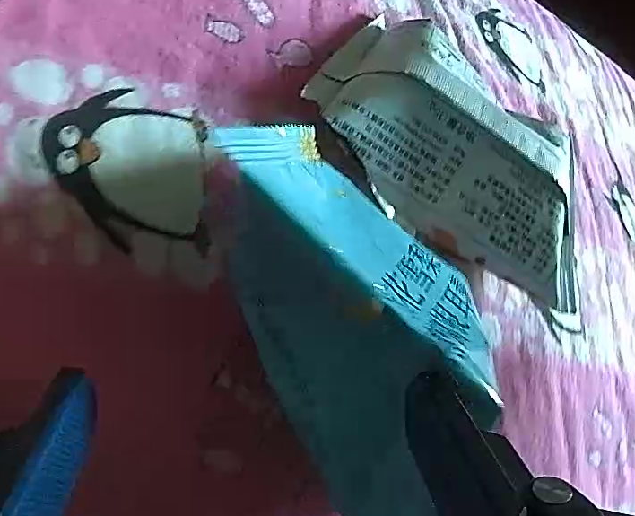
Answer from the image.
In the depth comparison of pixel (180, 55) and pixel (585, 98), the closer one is pixel (180, 55).
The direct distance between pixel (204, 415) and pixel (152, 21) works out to 5 inches.
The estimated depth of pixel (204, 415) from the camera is 6 inches.
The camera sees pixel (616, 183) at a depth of 12 inches.
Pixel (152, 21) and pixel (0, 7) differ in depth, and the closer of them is pixel (0, 7).
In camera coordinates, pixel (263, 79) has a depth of 7 inches.
